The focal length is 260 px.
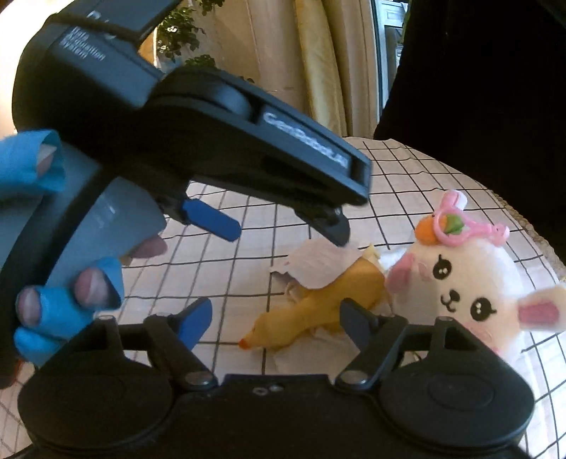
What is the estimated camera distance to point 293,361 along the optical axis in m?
0.17

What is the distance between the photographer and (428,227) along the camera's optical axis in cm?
13.8

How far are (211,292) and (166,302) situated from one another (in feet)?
0.16

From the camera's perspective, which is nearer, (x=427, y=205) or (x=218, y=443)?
(x=218, y=443)

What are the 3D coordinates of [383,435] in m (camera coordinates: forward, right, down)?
(0.037, 0.020, 0.037)

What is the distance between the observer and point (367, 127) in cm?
137.4

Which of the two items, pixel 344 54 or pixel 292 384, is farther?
pixel 344 54

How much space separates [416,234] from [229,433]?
15.1 cm

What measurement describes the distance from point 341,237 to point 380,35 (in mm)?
1470

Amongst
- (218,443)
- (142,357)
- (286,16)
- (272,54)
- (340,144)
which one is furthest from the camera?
(272,54)

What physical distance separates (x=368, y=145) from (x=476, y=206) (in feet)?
0.74

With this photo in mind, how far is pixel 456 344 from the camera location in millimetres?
70

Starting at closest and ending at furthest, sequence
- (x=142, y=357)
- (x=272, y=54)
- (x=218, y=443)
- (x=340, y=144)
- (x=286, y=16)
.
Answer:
(x=218, y=443)
(x=340, y=144)
(x=142, y=357)
(x=286, y=16)
(x=272, y=54)

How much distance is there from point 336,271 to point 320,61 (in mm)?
1415

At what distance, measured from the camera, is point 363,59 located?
1.10m

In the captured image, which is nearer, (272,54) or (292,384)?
(292,384)

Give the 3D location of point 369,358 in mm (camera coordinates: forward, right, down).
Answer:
(65, 25, 33)

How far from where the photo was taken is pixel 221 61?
1397 millimetres

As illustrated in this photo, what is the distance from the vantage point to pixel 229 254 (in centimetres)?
27.3

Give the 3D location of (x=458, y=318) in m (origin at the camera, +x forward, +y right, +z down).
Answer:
(0.106, 0.091, 0.039)

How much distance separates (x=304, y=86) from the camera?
1.37m

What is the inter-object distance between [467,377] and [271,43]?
1653mm

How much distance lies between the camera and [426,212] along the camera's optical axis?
0.28m
